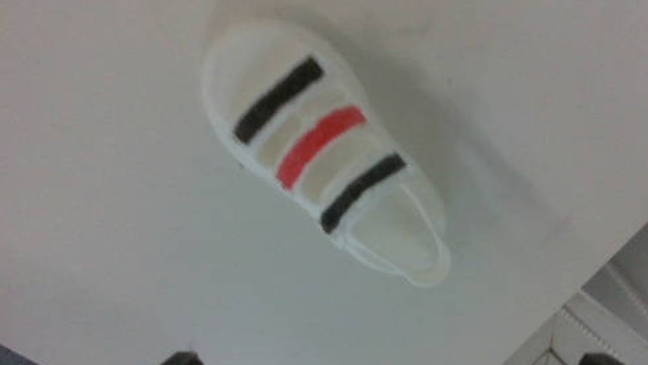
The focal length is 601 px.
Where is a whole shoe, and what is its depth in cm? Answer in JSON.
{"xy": [321, 164], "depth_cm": 22.1}
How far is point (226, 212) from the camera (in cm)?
25.6
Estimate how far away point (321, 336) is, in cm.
29.3
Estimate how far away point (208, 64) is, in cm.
22.5
